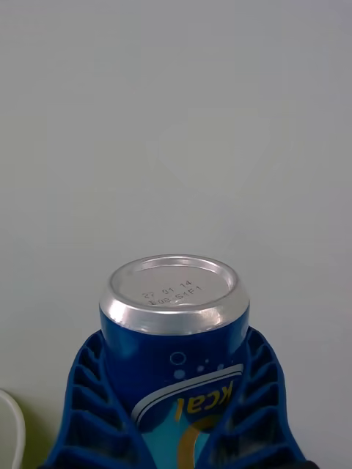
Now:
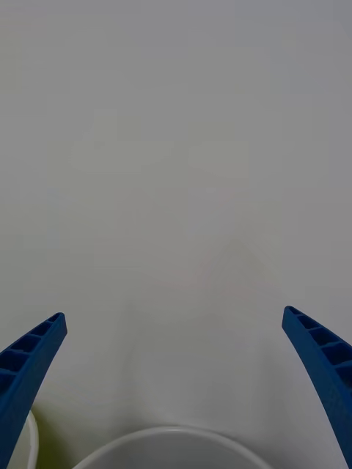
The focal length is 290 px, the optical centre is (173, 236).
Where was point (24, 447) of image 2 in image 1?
[11, 443]
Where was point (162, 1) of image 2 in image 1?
out of view
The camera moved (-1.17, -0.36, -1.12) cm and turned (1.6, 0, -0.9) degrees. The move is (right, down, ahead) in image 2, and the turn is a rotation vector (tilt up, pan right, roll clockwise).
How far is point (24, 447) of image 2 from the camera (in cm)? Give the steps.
Same point in image 1: (11, 443)
Lens distortion: too large to triangulate
Estimated depth ≈ 26.4 cm
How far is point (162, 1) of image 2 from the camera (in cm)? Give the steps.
Same point in image 1: out of view, so can't triangulate
Estimated depth ≈ 23.0 cm
